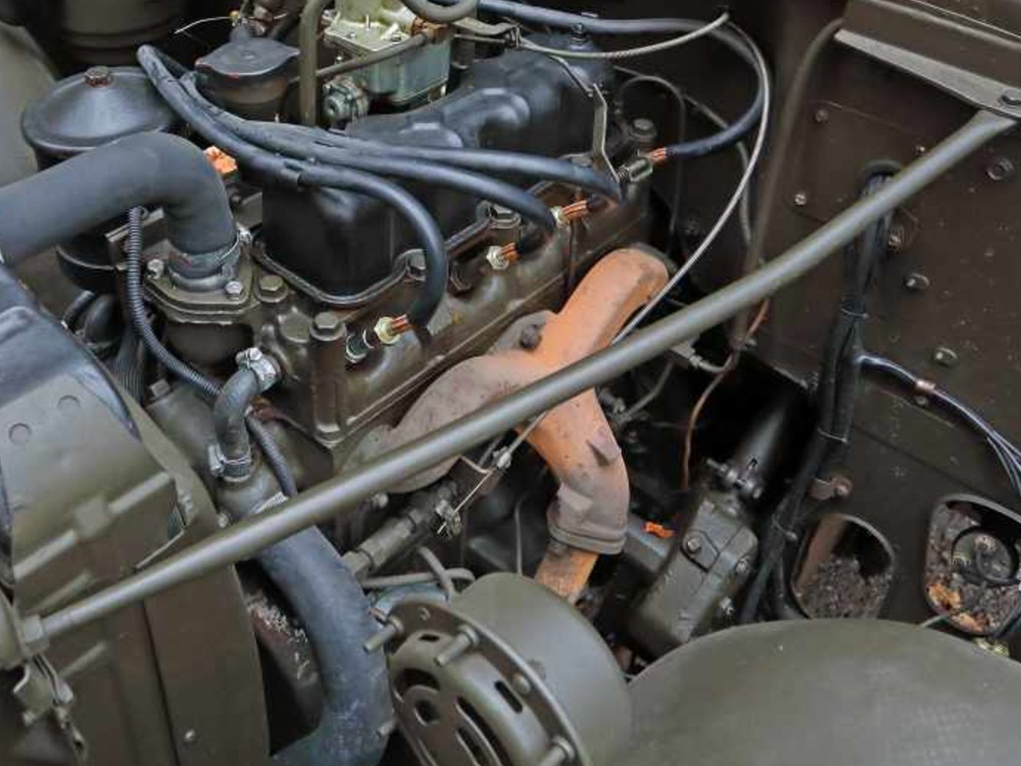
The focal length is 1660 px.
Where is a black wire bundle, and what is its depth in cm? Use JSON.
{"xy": [841, 423], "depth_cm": 113.4}
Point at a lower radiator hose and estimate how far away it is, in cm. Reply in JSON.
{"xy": [339, 682], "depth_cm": 105.2}
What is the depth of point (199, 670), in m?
0.91
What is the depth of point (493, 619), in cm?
82.0
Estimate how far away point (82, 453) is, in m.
0.83
